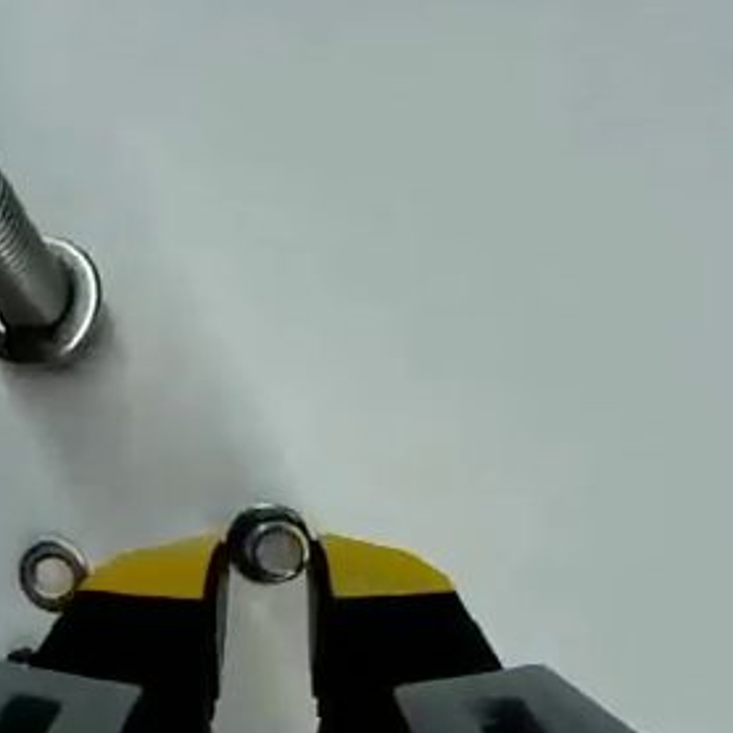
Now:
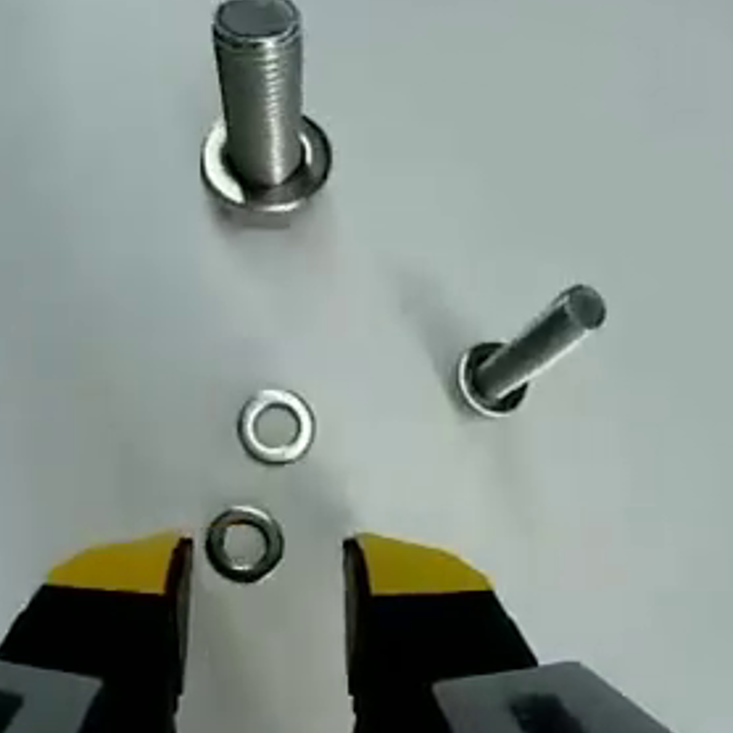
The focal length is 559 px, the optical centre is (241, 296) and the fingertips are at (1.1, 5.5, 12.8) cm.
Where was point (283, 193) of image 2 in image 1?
[51, 335]
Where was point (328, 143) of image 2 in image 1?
[97, 277]
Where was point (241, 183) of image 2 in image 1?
[6, 326]
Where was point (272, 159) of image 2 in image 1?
[29, 305]
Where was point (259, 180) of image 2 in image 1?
[22, 323]
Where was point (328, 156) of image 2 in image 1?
[103, 289]
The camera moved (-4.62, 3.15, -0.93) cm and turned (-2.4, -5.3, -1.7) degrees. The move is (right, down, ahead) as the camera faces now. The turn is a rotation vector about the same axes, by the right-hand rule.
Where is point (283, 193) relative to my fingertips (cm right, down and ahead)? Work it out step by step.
In image 1: (51, 335)
Lens distortion: small
Corrected for the turn = (51, 335) rotated by (2.4, 5.3, 1.7) degrees = (107, 306)
Shift in x = 107 - 283 = -176 px
Pixels from centre = 107 - 241 = -134 px
Depth = (focal length · move right - pixels from centre · move ahead) / shift = (559 · (-4.62) - (-134) · (-0.93)) / (-176) = (-2582.58 - 124.62) / (-176) = -2707.2 / (-176) = 15.4 cm
Right of the camera = (x - centre x) · depth / focal length = (283 - 241) · 15.4 / 559 = 1.2 cm
Down from the camera = (y - centre y) · depth / focal length = (193 - 296) · 15.4 / 559 = -2.8 cm
Offset = (right, down, depth) - fingertips = (1.2, -2.8, 15.4) - (1.1, 5.5, 12.8) = (0.1, -8.3, 2.6) cm
Between the fingers? no
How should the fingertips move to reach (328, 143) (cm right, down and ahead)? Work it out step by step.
In image 1: (97, 277)
Lens distortion: small
Corrected for the turn = (97, 277) rotated by (2.4, 5.3, 1.7) degrees = (152, 251)
Shift in x = 152 - 328 = -176 px
Pixels from centre = 152 - 241 = -89 px
Depth = (focal length · move right - pixels from centre · move ahead) / shift = (559 · (-4.62) - (-89) · (-0.93)) / (-176) = (-2582.58 - 82.77) / (-176) = -2665.35 / (-176) = 15.1 cm
Right of the camera ≈ 2.4 cm
Down from the camera ≈ -4.3 cm
Offset = (right, down, depth) - fingertips = (2.4, -4.3, 15.1) - (1.1, 5.5, 12.8) = (1.3, -9.8, 2.3) cm
Between the fingers? no
